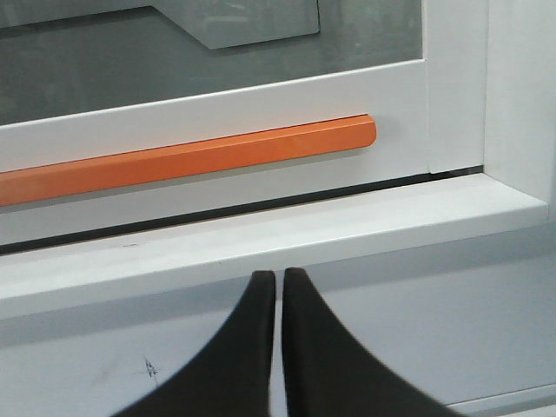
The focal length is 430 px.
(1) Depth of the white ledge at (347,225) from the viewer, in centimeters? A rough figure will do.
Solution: roughly 36 cm
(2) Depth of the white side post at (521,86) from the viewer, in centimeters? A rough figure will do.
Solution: roughly 35 cm
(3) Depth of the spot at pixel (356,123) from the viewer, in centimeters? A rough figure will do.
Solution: roughly 37 cm
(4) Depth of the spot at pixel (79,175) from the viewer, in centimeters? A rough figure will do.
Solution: roughly 35 cm
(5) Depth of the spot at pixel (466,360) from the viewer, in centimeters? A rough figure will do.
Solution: roughly 41 cm
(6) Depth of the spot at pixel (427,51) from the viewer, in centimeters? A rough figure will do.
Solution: roughly 36 cm
